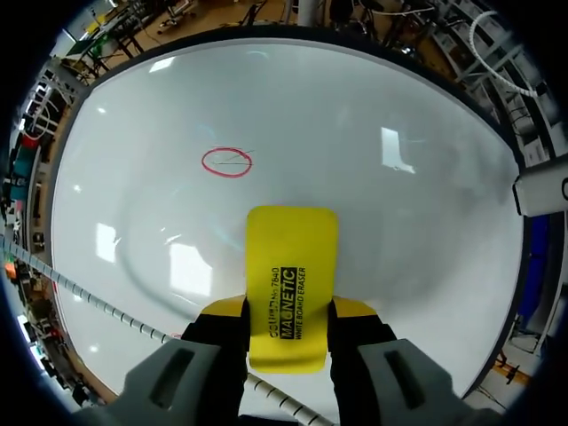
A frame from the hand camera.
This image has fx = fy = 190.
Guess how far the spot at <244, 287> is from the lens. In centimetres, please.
Roughly 12.1 centimetres
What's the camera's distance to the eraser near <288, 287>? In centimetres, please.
Roughly 8.6 centimetres
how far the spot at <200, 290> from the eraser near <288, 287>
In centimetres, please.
Roughly 7.6 centimetres
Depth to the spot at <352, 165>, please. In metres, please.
Roughly 0.127 metres
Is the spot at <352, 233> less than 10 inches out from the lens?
Yes
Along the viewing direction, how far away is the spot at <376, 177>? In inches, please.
Roughly 5.0 inches
